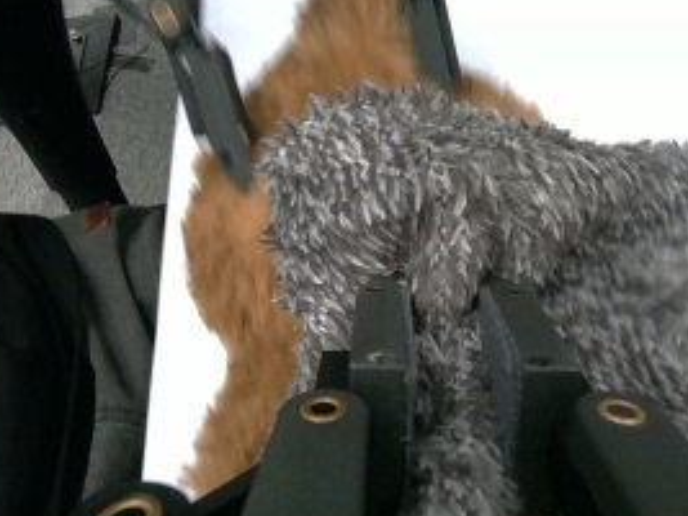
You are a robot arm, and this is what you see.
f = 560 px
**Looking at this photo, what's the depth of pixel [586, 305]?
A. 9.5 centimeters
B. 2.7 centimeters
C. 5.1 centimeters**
A. 9.5 centimeters

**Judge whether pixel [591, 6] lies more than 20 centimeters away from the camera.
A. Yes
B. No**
A. Yes

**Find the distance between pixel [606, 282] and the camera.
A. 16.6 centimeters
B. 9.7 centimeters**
B. 9.7 centimeters

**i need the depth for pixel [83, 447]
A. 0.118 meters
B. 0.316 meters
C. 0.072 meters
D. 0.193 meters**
B. 0.316 meters

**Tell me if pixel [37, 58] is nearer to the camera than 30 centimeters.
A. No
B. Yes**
A. No

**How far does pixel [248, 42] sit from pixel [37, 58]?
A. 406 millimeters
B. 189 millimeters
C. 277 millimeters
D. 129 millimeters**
B. 189 millimeters

